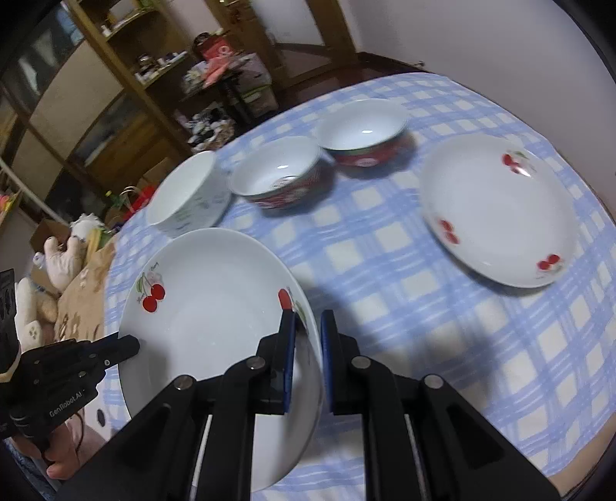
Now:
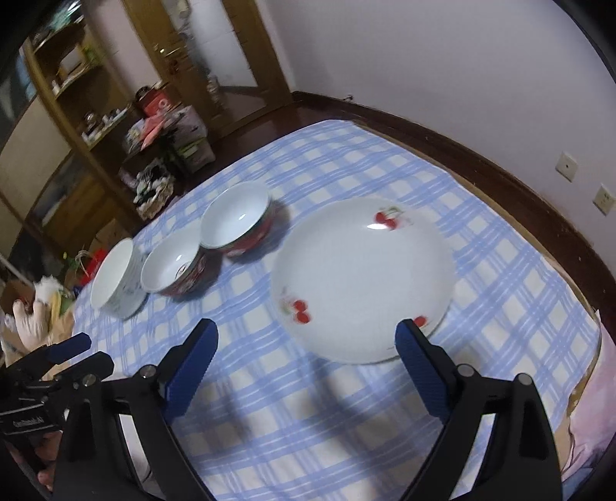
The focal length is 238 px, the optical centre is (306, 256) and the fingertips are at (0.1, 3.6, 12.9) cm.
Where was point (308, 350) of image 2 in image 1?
[464, 272]
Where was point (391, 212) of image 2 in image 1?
[517, 157]
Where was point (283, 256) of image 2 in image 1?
[425, 173]
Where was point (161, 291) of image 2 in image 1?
[259, 198]
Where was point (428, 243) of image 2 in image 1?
[552, 191]
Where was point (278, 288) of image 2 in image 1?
[425, 202]
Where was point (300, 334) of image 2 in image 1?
[452, 254]
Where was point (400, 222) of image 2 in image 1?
[525, 167]
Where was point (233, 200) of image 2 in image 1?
[357, 113]
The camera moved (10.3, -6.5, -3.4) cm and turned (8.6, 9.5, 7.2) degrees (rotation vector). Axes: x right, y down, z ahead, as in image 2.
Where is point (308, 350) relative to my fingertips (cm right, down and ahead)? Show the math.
Match in image 1: (464, 272)
Lens distortion: too large to triangulate
Depth by eye ~ 21.7 cm
Right of the camera ~ 0.1 cm
Down from the camera ~ 9.1 cm
Offset = (right, down, depth) - fingertips = (0.1, 9.1, 21.7) - (0.1, 3.6, 12.9) = (0.0, 5.5, 8.8) cm
Is that point where the fingertips would close? no
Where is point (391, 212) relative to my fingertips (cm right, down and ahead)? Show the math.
Match in image 1: (517, 157)
Lens distortion: too large to triangulate
Depth by eye ~ 27.2 cm
Right of the camera ~ 10.2 cm
Down from the camera ~ -5.2 cm
Offset = (right, down, depth) - fingertips = (10.2, -5.2, 27.2) - (0.1, 3.6, 12.9) = (10.1, -8.8, 14.3) cm
Is that point where the fingertips would close? no
